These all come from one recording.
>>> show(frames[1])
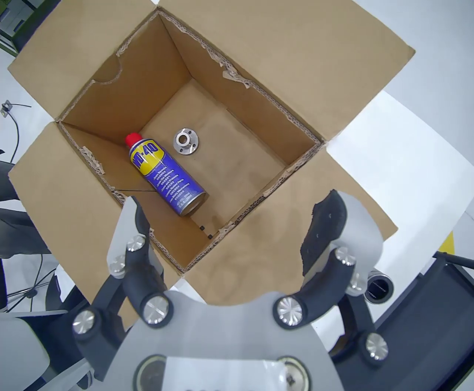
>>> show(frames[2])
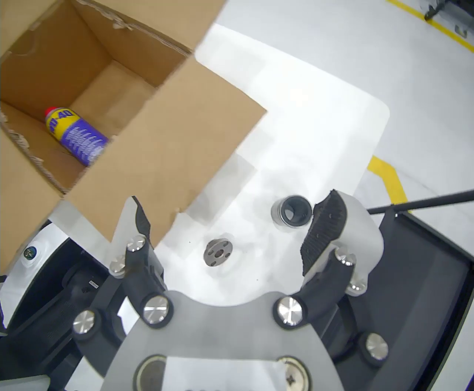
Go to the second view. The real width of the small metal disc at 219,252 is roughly 4.2 centimetres.
